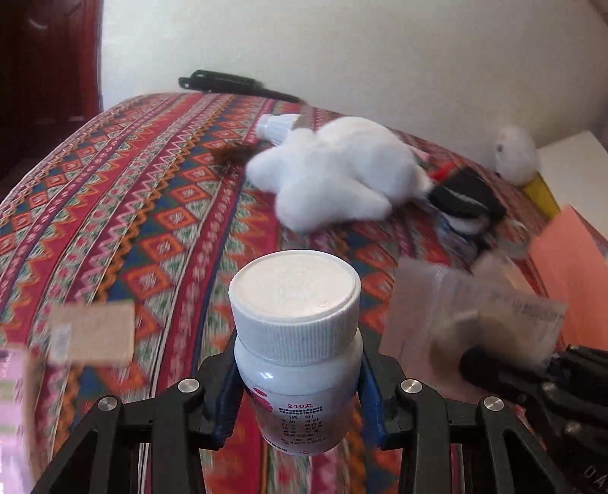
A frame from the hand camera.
depth from camera for pixel (x=360, y=341)
Use a full sentence.
Answer: The distance from the camera to pixel (x=360, y=341) is 0.085 m.
distance camera pixel (x=331, y=203)
Use a full sentence.
Answer: Pixel (x=331, y=203) is at a depth of 0.215 m.
Judging by depth only, is pixel (x=364, y=218) nearer to the viewer than pixel (x=323, y=414)?
Answer: no
Give the depth of pixel (x=305, y=183) relative to the camera. Use a full sentence.
Answer: The depth of pixel (x=305, y=183) is 0.210 m.
Give me the depth of pixel (x=372, y=220). Use a full sentence.
Answer: Measured from the camera, pixel (x=372, y=220) is 0.239 m away.
What's the camera's distance to pixel (x=335, y=218)? Use a full sentence.
Answer: The range from the camera to pixel (x=335, y=218) is 0.221 m.
How much distance lies between pixel (x=360, y=341) and pixel (x=335, y=218), point to point? Use a full sentence.
Answer: The estimated distance from pixel (x=335, y=218) to pixel (x=360, y=341) is 0.152 m.
How far apart, point to point, are pixel (x=364, y=218) and pixel (x=331, y=203)? Use a full sentence.
Answer: Pixel (x=331, y=203) lies at a distance from pixel (x=364, y=218) of about 0.042 m.
